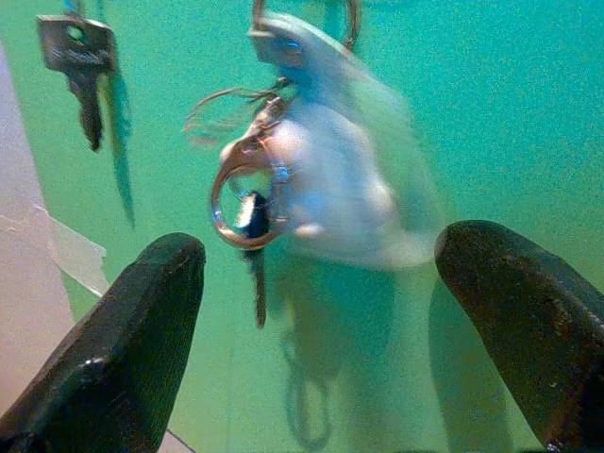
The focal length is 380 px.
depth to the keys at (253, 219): 4.0 inches
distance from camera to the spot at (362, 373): 5.6 inches
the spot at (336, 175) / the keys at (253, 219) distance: 1.0 inches
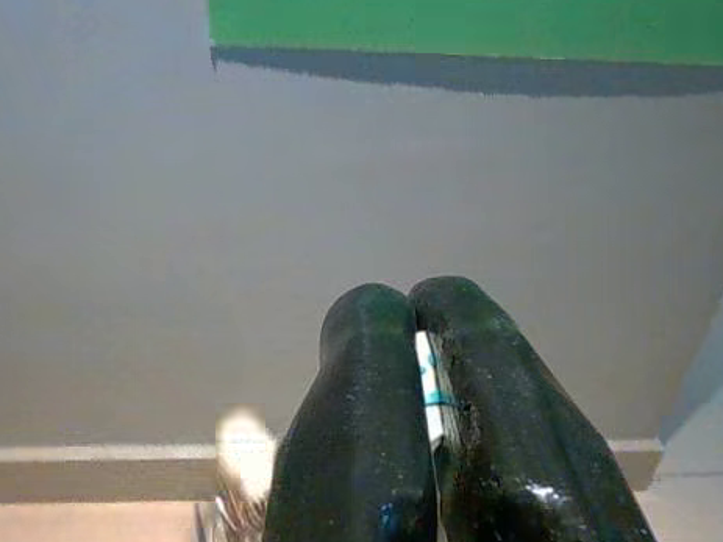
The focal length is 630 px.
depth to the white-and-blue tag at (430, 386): 3.0 inches
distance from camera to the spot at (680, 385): 34.1 inches
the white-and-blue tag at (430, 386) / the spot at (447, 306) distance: 0.5 inches
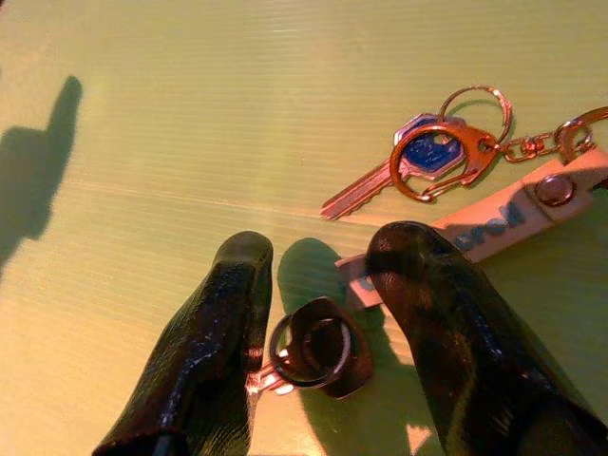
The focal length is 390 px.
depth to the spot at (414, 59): 4.5 inches
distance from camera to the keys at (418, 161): 4.2 inches
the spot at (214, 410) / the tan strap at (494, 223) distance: 2.9 inches
